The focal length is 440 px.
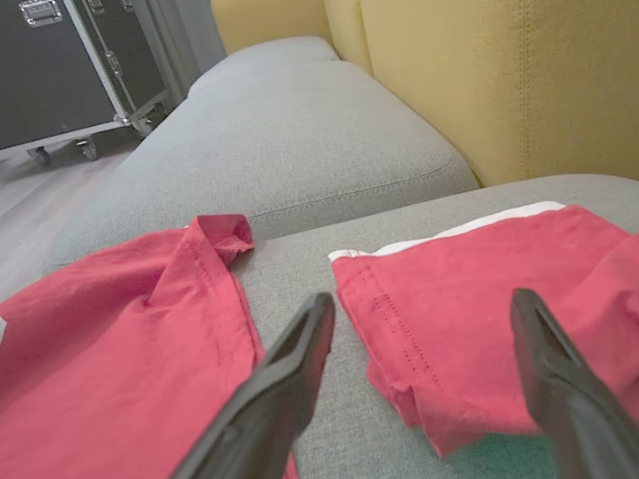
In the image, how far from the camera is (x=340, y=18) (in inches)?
70.20

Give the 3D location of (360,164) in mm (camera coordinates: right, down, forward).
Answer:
(52, -94, 556)

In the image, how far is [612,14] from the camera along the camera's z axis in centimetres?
39.4

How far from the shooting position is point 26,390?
25.9 cm

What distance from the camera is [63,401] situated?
0.795 ft

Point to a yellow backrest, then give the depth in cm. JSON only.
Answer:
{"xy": [539, 33], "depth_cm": 41.9}

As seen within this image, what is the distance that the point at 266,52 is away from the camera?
6.671ft

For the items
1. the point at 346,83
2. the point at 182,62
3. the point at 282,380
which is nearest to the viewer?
the point at 282,380

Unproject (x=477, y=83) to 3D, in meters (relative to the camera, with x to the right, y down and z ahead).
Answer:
(0.193, -0.195, 0.524)

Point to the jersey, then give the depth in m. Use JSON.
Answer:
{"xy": [73, 377], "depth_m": 0.258}

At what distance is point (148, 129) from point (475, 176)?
8.016 ft

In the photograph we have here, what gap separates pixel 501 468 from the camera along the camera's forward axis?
145 mm

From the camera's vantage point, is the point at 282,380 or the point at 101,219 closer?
the point at 282,380

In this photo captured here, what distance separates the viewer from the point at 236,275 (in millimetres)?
334

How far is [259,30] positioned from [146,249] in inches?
95.66

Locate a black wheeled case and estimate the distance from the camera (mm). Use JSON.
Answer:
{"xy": [29, 24], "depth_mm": 2228}

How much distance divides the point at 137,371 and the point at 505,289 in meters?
0.193

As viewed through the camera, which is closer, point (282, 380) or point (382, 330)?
point (282, 380)

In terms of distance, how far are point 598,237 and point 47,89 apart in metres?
2.645

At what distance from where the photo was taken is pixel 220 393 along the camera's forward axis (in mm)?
213
